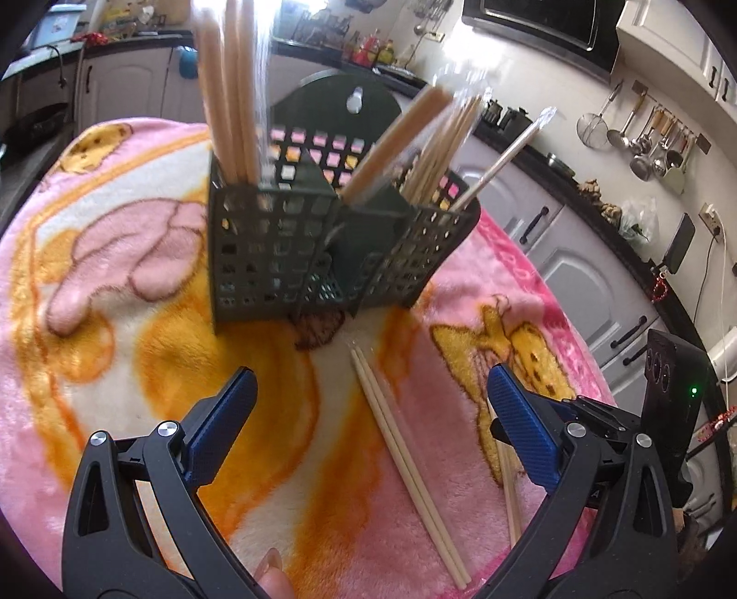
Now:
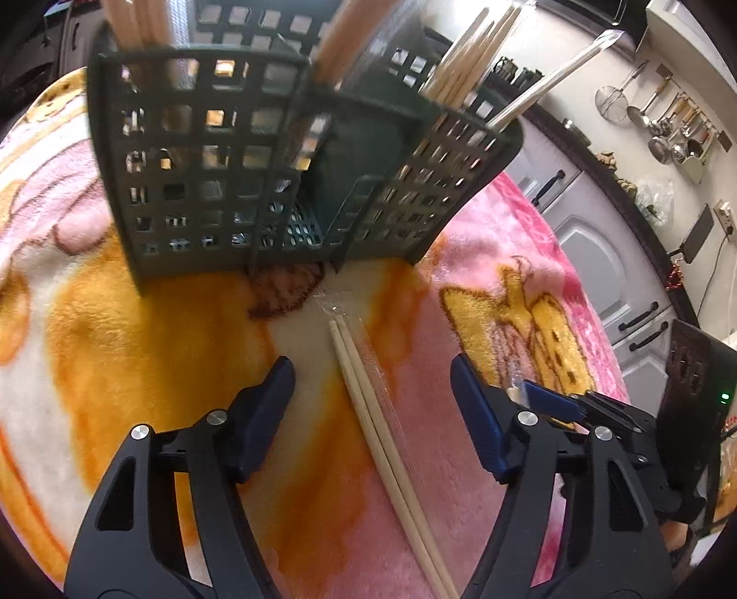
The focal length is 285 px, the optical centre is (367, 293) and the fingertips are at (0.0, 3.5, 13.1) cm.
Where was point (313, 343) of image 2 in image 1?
[340, 365]
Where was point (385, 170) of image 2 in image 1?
[384, 249]
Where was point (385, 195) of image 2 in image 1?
[385, 263]
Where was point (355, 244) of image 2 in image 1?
[366, 297]
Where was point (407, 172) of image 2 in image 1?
[399, 248]
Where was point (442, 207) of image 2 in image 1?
[426, 267]
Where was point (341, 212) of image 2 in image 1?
[356, 277]
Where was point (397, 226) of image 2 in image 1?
[395, 283]
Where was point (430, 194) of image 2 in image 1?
[416, 259]
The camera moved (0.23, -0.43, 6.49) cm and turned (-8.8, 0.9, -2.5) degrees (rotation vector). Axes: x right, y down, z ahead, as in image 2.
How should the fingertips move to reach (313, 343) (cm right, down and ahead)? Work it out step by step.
In image 1: (340, 365)
Lens distortion: small
Corrected for the turn = (340, 365) rotated by (8.8, -0.9, 2.5) degrees = (334, 319)
Shift in y = 319 - 343 = -24 px
Pixels from centre = 319 - 293 = 26 px
Depth = (focal length × move down - pixels from centre × move ahead) / shift = (285 × (-0.43) - 26 × 6.49) / (-24) = (-122.55 - 168.74) / (-24) = -291.29 / (-24) = 12.1 cm
Right of the camera = (x - centre x) × depth / focal length = (313 - 367) × 12.1 / 285 = -2.3 cm
Down from the camera = (y - centre y) × depth / focal length = (343 - 293) × 12.1 / 285 = 2.1 cm
From the fingertips = (right, down, depth) - fingertips = (-2.3, 2.1, 12.1) - (0.0, 3.5, 13.1) = (-2.3, -1.4, -1.0) cm
Would closing now pinch that exact spot? maybe
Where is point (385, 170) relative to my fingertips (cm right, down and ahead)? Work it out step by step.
In image 1: (384, 249)
Lens distortion: too large to triangulate
Estimated depth ≈ 11.2 cm
Right of the camera ≈ 0.7 cm
Down from the camera ≈ -5.2 cm
From the fingertips = (right, down, depth) - fingertips = (0.7, -5.2, 11.2) - (0.0, 3.5, 13.1) = (0.7, -8.7, -1.9) cm
Would closing now pinch that exact spot? no
